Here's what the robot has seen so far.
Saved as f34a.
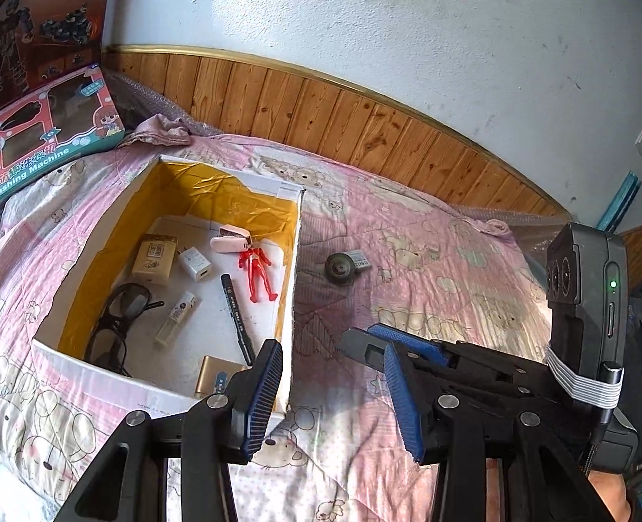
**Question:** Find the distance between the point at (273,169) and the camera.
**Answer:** The camera's distance to the point at (273,169) comes out to 63 cm.

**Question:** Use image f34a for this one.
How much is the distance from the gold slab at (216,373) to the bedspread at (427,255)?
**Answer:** Measured in 3D, the distance from the gold slab at (216,373) to the bedspread at (427,255) is 50 cm.

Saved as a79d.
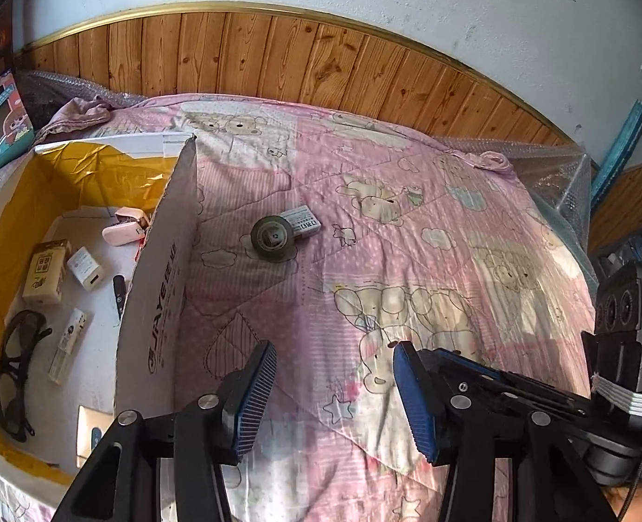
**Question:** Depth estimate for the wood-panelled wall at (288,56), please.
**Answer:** The wood-panelled wall at (288,56) appears at a camera distance of 47 cm.

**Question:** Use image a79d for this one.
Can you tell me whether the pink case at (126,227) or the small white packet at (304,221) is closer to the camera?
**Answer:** Between the pink case at (126,227) and the small white packet at (304,221), the one closer to the camera is the pink case.

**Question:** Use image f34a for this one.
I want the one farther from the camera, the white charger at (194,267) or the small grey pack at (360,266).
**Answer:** Between the white charger at (194,267) and the small grey pack at (360,266), the one lying at greater depth is the small grey pack.

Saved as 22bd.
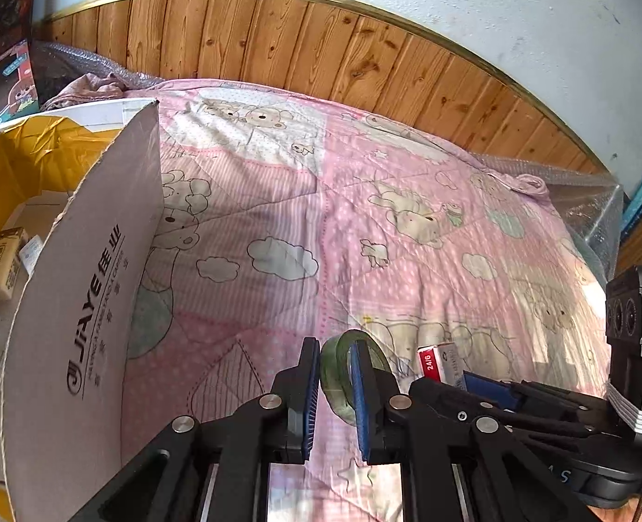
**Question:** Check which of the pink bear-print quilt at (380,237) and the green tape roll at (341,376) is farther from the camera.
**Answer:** Between the pink bear-print quilt at (380,237) and the green tape roll at (341,376), the greater distance from the camera belongs to the pink bear-print quilt.

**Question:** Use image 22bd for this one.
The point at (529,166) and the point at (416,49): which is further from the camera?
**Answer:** Depth comparison of the point at (529,166) and the point at (416,49): the farther is the point at (529,166).

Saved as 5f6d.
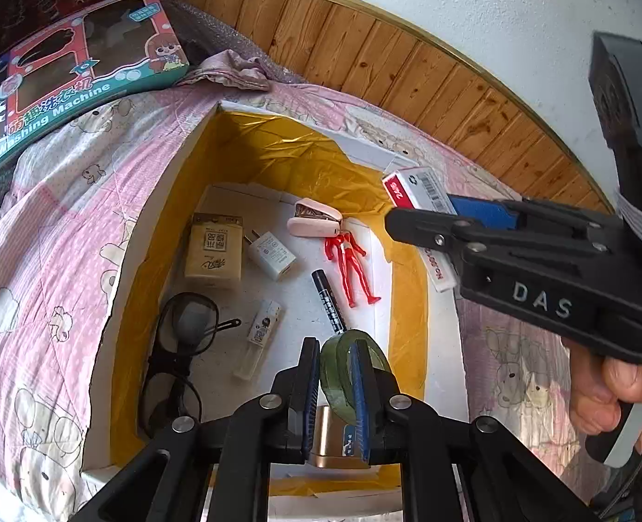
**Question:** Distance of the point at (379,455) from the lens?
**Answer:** The point at (379,455) has a depth from the camera of 6 cm.

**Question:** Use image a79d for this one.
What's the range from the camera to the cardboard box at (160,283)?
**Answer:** As far as I can tell, the cardboard box at (160,283) is 18 cm from the camera.

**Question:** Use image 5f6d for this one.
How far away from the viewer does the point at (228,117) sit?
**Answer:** The photo places the point at (228,117) at a depth of 24 cm.

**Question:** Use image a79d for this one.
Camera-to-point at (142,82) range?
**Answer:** In camera coordinates, the point at (142,82) has a depth of 45 cm.

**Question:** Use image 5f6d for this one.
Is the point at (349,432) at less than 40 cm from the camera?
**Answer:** yes

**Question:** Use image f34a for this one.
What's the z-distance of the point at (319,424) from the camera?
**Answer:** The z-distance from the camera to the point at (319,424) is 29 cm.

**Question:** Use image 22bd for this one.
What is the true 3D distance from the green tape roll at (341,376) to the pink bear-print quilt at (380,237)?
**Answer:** The green tape roll at (341,376) and the pink bear-print quilt at (380,237) sit about 22 cm from each other.

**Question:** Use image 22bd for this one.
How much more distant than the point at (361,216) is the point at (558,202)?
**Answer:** The distance from the camera to the point at (558,202) exceeds that to the point at (361,216) by 28 cm.

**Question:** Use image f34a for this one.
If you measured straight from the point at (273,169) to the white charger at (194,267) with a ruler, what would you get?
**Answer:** In the real scene, the point at (273,169) and the white charger at (194,267) are separated by 36 cm, point to point.

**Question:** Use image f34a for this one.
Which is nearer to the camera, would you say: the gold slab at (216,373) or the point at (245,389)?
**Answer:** Of the gold slab at (216,373) and the point at (245,389), the camera is closer to the point at (245,389).

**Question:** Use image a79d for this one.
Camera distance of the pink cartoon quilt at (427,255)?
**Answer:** The z-distance from the camera to the pink cartoon quilt at (427,255) is 39 cm.

